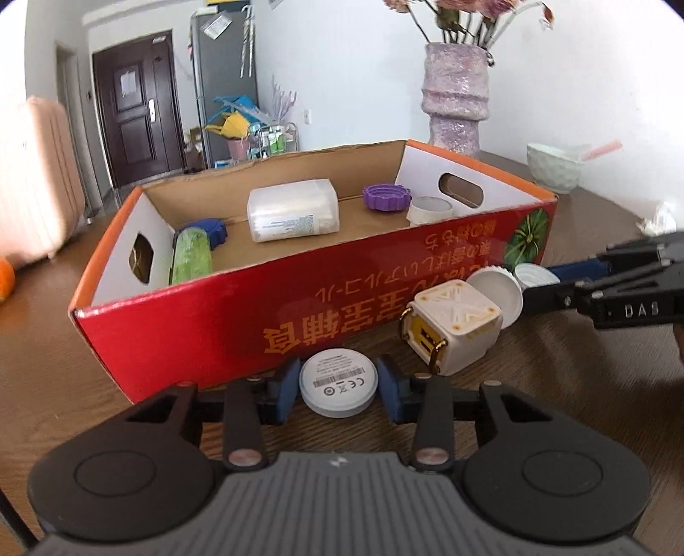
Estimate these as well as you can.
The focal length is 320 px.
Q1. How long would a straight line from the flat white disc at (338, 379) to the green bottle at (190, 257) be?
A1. 6.1 in.

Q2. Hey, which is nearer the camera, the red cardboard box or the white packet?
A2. The red cardboard box.

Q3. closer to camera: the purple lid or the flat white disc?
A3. The flat white disc.

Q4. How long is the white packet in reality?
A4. 3.3 in.

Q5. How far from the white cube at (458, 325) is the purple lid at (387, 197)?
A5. 8.4 in.

